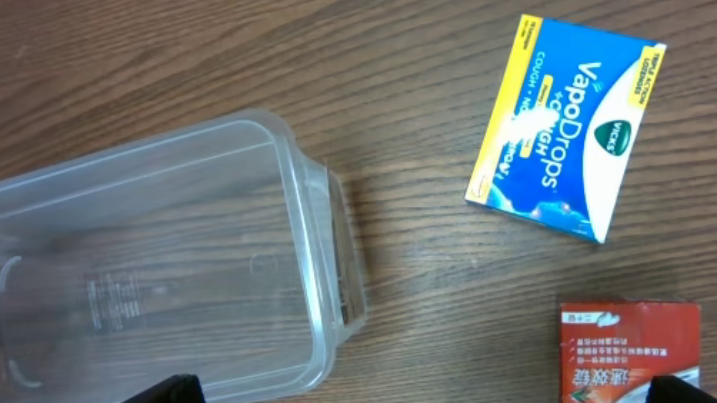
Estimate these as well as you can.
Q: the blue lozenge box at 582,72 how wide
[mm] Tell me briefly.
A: The blue lozenge box at 582,72: about 79 millimeters.
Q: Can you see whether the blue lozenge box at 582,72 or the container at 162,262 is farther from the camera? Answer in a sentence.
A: The container lies farther out.
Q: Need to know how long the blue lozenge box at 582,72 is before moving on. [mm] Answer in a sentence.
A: My estimate is 110 millimeters.
